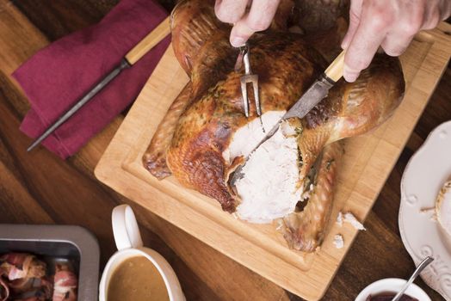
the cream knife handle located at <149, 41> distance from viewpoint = 153.4 centimeters.
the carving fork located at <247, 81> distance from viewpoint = 123.4 centimeters.
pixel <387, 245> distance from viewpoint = 150.2 centimeters.
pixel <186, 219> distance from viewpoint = 146.2 centimeters.
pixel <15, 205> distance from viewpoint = 160.3 centimeters.
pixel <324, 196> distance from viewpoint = 135.3 centimeters.
